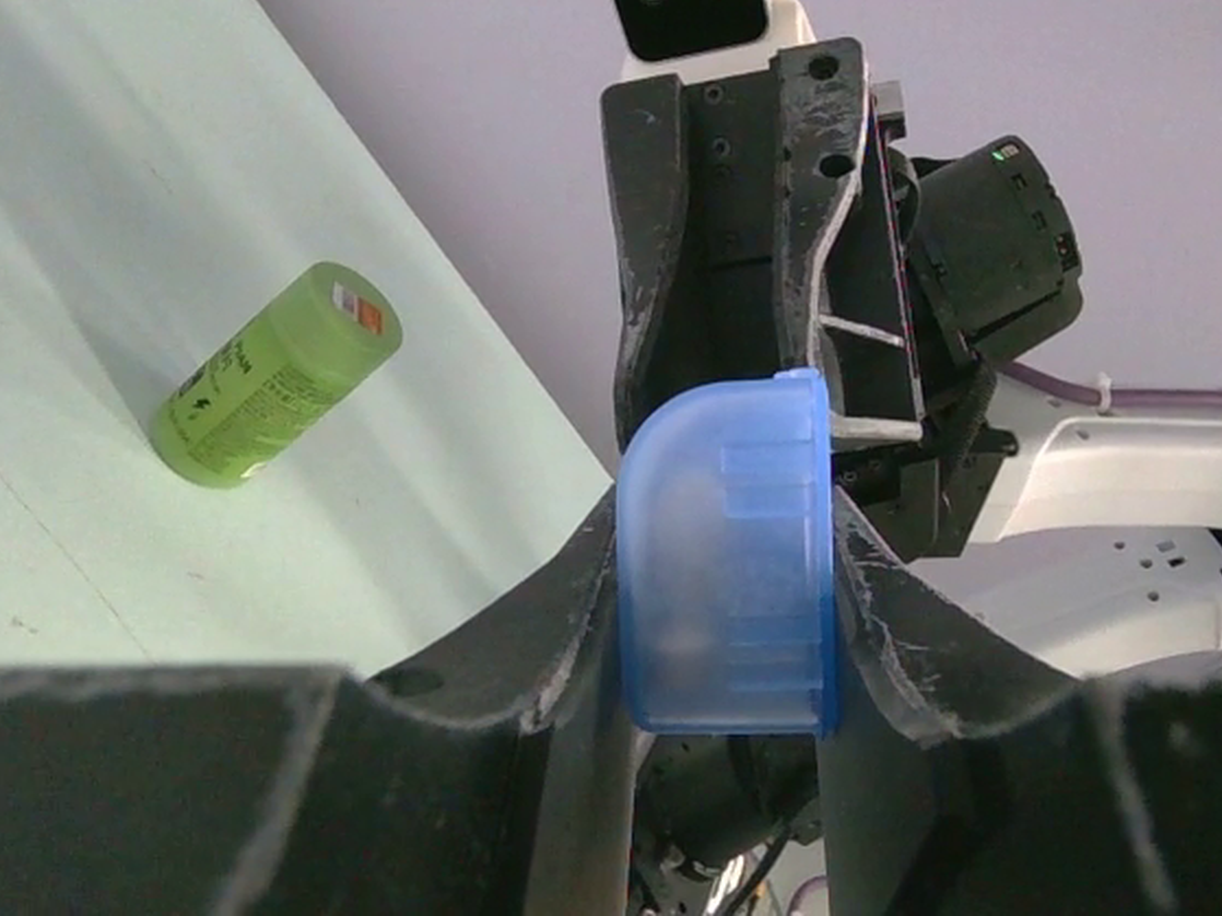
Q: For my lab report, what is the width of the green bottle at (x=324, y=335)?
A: 4.5 cm.
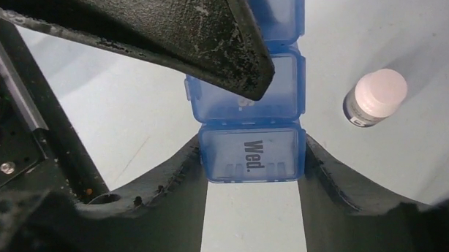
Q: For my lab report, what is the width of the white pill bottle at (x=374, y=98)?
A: 4.6 cm.
